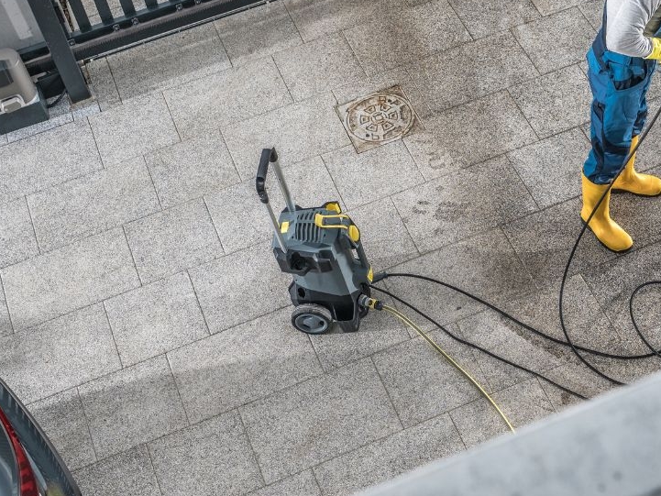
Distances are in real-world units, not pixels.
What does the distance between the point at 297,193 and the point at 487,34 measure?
1.46 m

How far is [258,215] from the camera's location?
545 cm

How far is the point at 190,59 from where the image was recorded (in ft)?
20.4

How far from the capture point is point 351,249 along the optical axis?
4662 mm

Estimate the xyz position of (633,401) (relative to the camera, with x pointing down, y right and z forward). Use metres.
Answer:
(0.29, 0.57, 1.98)

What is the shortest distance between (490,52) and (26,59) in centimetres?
250

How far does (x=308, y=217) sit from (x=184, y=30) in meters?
2.21

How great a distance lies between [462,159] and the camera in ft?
17.9

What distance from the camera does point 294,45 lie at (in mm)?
6140

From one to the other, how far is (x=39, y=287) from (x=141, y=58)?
1562 millimetres

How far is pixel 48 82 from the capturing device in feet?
20.2

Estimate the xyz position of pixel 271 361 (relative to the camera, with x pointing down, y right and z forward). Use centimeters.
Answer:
(51, -25, 496)

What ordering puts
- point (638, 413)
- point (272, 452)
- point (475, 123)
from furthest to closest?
point (475, 123), point (272, 452), point (638, 413)

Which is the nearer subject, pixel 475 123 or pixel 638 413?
pixel 638 413

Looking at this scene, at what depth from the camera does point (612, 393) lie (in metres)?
2.02

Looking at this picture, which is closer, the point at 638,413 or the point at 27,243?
the point at 638,413

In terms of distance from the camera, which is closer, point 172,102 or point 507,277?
point 507,277

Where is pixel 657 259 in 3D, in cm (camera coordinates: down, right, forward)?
(5, 154, 496)

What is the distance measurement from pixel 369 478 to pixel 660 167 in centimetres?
214

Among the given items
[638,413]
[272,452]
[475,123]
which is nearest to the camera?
[638,413]

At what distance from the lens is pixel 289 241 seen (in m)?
4.54

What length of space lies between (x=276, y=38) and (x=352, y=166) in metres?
1.10

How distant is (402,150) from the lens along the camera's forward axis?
18.2ft
